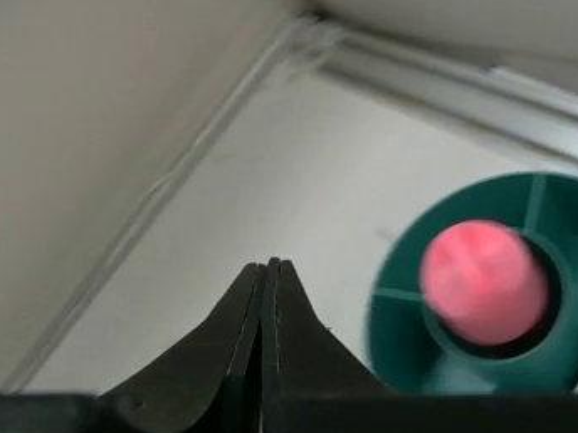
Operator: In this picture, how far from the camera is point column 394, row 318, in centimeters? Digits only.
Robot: 34.6
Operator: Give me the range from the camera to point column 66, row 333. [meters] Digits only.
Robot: 0.620
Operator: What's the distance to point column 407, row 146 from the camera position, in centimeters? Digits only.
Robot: 50.2
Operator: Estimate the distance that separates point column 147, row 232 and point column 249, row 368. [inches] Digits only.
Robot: 21.7
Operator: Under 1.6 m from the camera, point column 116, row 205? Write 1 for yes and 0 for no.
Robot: 1
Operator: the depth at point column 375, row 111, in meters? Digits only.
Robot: 0.537
